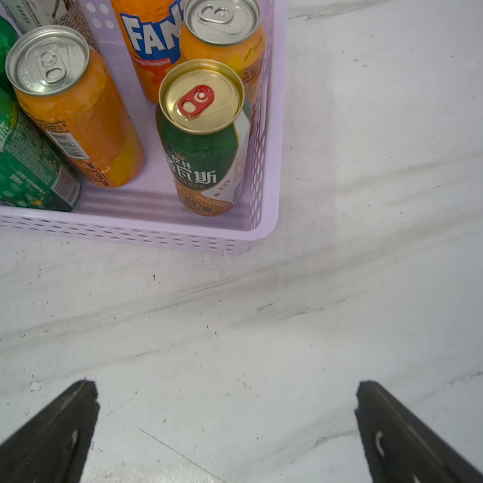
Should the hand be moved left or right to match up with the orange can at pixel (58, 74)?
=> left
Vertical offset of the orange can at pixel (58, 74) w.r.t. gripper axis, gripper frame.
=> 10.0 cm up
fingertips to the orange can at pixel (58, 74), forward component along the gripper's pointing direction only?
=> 13.8 cm
